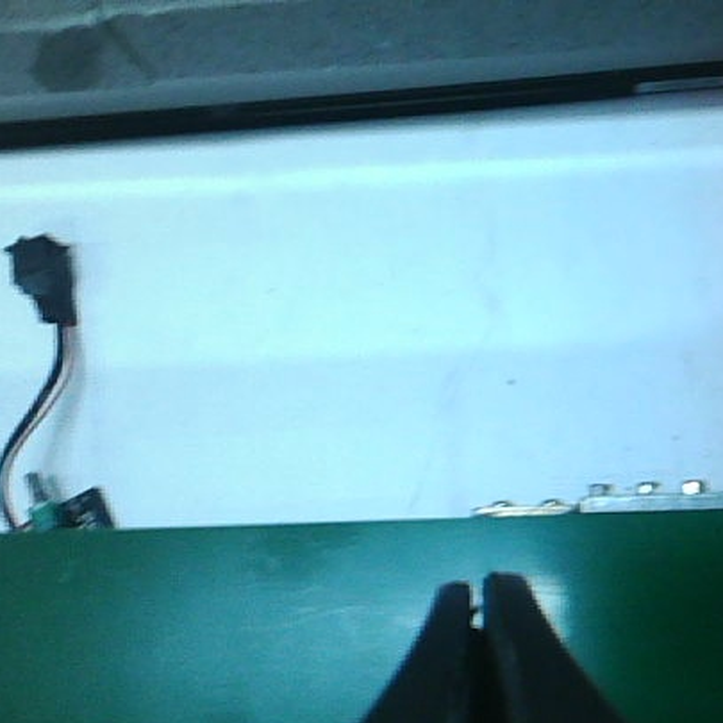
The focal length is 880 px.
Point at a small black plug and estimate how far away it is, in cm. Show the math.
Location: (41, 259)
Edges: (35, 237), (48, 322)
Size in pixels = √((48 - 35)² + (322 - 237)²) = 86 px
True size ≈ 3.7 cm
Distance from the camera = focal length × true size / size in pixels = 880 × 3.7 / 86 = 37.9 cm
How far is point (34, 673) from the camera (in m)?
0.274
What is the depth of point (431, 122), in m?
0.374
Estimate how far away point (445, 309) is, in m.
0.354
